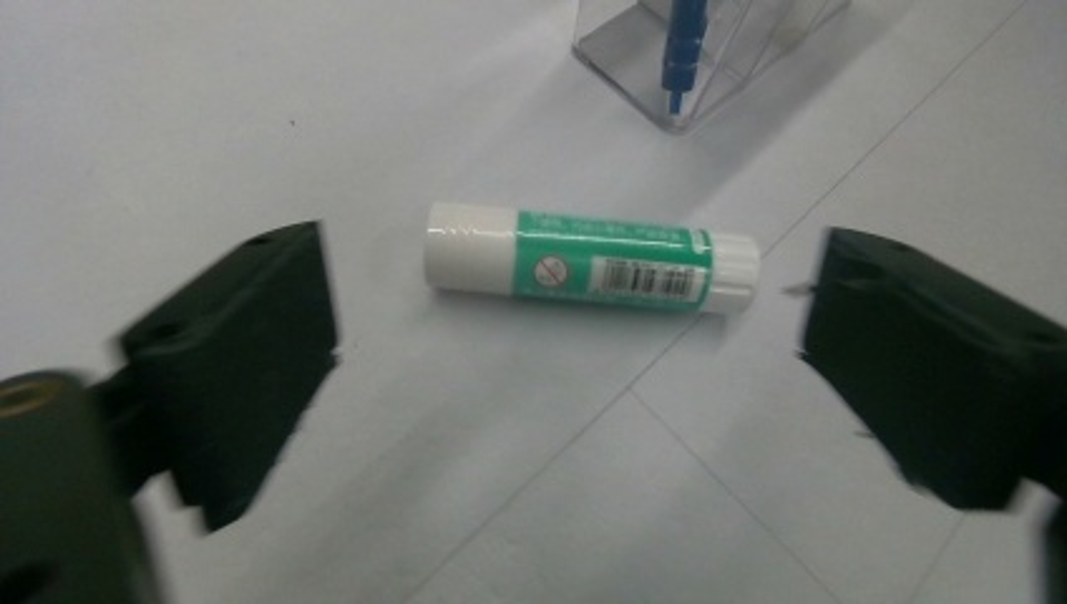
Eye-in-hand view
What is the real-world size of the glue stick at its longest? [inches]
about 3.7 inches

Distance of the glue stick from the lens? [inches]
about 6.0 inches

Determine the physical width of the glue stick. [inches]
about 0.9 inches

